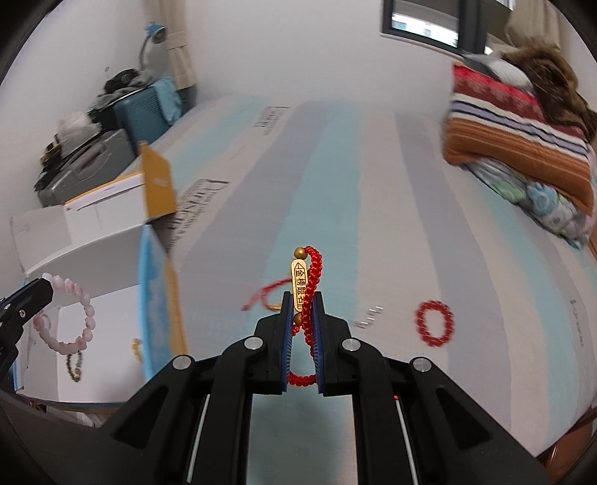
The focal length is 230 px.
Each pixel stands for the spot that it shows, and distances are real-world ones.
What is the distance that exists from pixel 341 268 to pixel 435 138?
808 millimetres

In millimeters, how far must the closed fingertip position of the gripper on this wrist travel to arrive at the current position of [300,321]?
20

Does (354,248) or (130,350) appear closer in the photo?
(130,350)

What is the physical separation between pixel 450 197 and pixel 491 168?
0.282 meters

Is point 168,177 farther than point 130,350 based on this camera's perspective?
Yes

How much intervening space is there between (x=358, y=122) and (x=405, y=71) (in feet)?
1.325

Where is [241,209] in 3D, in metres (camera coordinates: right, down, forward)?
(-0.135, -0.071, 0.473)

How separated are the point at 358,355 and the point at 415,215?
19.12 inches

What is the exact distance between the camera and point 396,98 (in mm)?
887

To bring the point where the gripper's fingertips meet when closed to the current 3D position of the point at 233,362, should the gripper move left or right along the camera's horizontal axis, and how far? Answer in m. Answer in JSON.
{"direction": "left", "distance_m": 0.023}

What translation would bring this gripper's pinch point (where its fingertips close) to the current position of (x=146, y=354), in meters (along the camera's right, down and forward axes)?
(-0.148, 0.067, 0.028)

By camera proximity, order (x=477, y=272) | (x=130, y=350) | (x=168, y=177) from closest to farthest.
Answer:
(x=130, y=350), (x=477, y=272), (x=168, y=177)

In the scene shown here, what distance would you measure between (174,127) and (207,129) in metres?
0.227

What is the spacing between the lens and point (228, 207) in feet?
1.571

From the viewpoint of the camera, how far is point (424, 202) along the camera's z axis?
52.3 cm

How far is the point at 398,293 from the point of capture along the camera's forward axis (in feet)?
1.113

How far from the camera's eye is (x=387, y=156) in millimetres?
666

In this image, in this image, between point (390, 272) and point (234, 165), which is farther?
point (234, 165)

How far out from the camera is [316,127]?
2.597 feet

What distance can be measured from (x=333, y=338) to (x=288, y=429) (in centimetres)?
22.9

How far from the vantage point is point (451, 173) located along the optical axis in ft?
2.122

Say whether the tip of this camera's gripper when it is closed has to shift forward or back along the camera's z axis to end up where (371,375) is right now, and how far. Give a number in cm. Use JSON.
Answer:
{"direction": "back", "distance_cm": 7.1}

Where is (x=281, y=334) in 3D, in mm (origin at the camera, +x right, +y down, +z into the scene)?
(-9, 35, 82)

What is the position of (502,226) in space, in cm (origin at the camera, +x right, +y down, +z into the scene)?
(56.4, -4.8, 47.5)

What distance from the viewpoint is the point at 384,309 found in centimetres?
31.8

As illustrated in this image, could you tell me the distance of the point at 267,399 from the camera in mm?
234

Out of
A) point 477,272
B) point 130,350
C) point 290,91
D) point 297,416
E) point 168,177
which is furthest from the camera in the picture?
point 290,91
